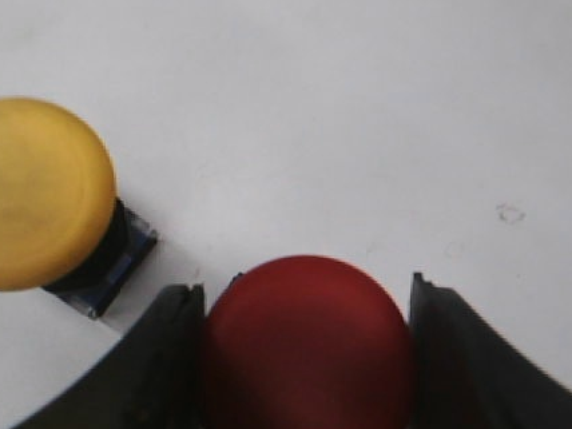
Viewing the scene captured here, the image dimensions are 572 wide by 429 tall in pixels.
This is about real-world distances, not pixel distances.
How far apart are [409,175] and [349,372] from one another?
0.12 m

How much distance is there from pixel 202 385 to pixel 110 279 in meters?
0.07

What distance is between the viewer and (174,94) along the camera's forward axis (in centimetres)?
21.5

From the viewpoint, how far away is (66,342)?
19.6 cm

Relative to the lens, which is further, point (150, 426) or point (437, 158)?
point (437, 158)

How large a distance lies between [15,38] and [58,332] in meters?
0.10

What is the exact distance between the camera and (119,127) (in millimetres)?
211

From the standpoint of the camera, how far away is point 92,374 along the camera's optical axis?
0.09 m

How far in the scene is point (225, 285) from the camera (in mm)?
205

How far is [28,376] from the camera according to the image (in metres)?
0.19

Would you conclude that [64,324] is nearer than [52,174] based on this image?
No

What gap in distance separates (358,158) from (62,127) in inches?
4.32

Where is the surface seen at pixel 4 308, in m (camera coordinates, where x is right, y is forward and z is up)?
(-0.082, 0.196, -0.027)

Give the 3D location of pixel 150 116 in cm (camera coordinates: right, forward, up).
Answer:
(-4.4, 21.2, 3.2)

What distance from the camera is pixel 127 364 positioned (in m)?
0.09

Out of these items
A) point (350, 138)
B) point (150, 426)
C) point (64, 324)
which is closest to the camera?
point (150, 426)

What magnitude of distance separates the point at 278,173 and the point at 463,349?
0.410 ft

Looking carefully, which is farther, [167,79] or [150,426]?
[167,79]

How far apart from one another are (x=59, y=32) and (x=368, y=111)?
0.10 metres

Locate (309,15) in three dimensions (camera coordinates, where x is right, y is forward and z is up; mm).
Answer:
(8, 225, 69)

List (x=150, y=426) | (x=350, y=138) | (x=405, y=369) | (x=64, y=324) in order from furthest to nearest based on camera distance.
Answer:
1. (x=350, y=138)
2. (x=64, y=324)
3. (x=405, y=369)
4. (x=150, y=426)

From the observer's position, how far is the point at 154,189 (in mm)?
208

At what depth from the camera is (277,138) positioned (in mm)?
215
